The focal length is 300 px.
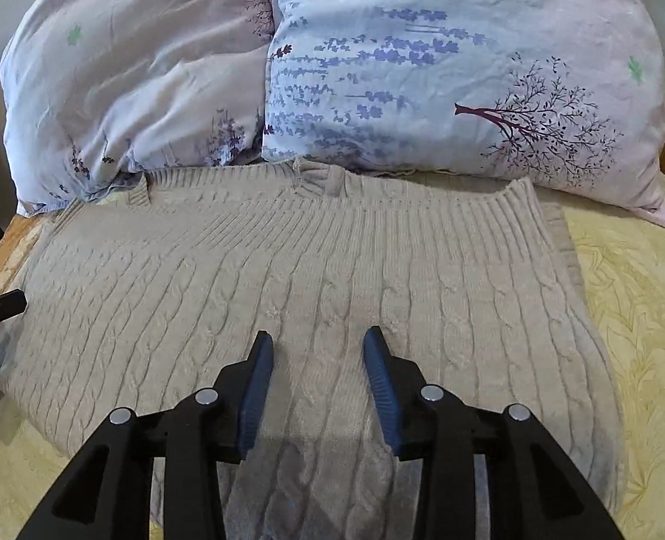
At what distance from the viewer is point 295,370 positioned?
4.49 inches

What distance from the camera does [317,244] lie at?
0.546 feet

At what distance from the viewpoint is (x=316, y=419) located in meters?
0.100

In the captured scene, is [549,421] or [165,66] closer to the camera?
[549,421]

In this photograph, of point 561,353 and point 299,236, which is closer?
point 561,353

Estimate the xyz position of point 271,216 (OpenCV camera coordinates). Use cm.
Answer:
(-4.1, -3.6, 19.5)

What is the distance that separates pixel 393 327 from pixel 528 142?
6.25 inches

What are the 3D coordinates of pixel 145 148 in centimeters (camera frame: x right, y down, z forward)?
(-17.6, -11.5, 22.4)

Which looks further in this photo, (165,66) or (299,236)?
(165,66)

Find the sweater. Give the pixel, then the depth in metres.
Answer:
(271, 265), 0.157 metres

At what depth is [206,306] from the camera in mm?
138

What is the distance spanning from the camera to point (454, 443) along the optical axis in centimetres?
5.9

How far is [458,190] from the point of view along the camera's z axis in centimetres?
19.1

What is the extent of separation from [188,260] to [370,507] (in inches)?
6.25

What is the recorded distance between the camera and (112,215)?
227 mm

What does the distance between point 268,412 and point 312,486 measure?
0.034 metres

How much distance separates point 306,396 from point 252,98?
0.236 meters

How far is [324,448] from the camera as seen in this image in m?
0.092
